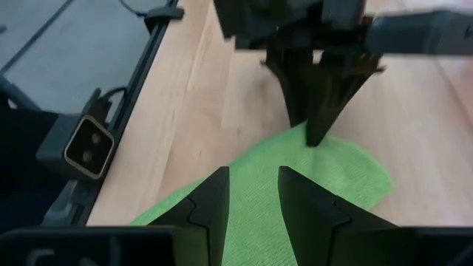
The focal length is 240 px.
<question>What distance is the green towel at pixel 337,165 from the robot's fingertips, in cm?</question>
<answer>Around 11.6 cm</answer>
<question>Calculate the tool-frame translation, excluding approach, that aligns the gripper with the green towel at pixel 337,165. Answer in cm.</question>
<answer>Right 7.3 cm and down 3.9 cm</answer>
